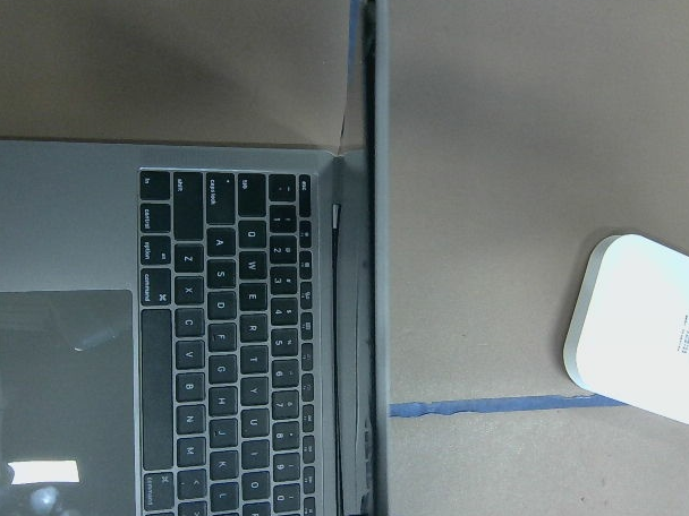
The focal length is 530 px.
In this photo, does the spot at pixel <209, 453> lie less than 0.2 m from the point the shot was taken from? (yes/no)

no

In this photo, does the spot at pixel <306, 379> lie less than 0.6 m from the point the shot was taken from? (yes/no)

yes

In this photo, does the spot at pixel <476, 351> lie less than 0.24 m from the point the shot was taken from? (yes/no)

no

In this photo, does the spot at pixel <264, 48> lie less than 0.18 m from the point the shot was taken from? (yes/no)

no

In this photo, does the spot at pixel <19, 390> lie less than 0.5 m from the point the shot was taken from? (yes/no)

yes

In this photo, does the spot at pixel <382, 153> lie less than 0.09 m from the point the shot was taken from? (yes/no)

no

